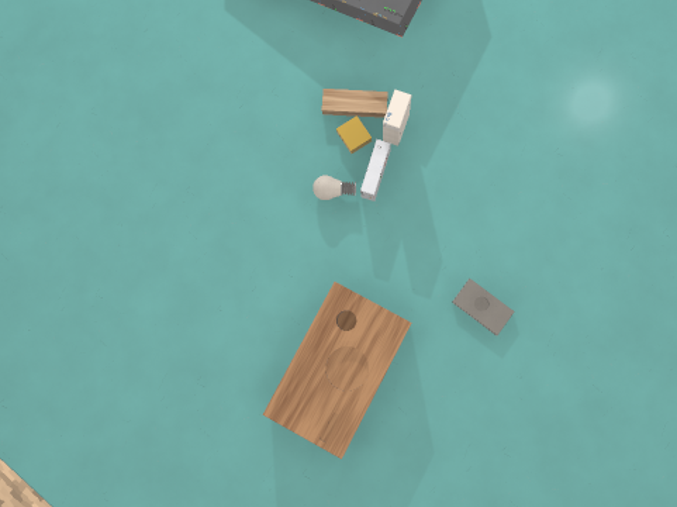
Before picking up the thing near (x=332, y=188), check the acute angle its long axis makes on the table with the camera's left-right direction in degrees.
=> 2
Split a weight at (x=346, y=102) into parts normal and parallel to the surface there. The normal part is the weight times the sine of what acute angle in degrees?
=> 90
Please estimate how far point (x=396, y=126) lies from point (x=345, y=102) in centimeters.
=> 10
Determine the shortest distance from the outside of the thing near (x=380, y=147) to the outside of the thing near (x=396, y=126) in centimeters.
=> 1
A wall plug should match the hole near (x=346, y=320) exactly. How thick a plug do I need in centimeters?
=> 2
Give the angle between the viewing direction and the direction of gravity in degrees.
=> 7
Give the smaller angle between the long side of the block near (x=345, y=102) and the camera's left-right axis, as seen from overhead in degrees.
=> 4
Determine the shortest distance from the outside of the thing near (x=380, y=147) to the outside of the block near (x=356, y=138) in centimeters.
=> 1
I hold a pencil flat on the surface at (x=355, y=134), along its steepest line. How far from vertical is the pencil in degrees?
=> 90
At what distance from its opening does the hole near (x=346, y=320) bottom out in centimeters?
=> 3
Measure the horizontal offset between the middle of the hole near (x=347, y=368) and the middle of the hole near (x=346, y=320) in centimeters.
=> 5
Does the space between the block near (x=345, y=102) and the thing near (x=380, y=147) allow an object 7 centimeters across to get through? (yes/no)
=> no
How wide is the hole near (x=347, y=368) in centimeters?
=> 5
